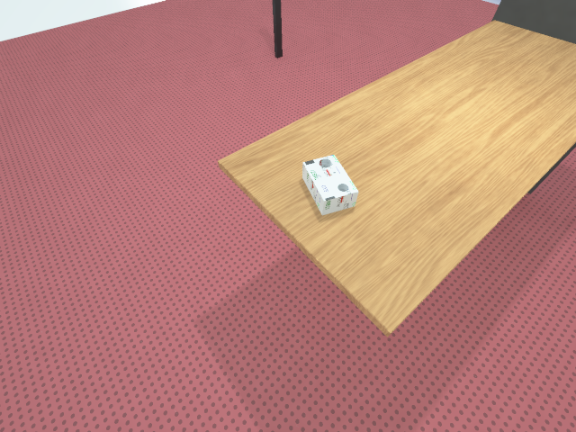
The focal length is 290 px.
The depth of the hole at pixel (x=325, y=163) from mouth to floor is 2.8 centimeters.
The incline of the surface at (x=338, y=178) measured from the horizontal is 0°.
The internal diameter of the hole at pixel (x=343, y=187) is 2.7 centimeters.
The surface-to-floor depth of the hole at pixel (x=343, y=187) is 1.9 centimeters.
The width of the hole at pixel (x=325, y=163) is 3.5 centimeters.
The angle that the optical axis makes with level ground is 52°.
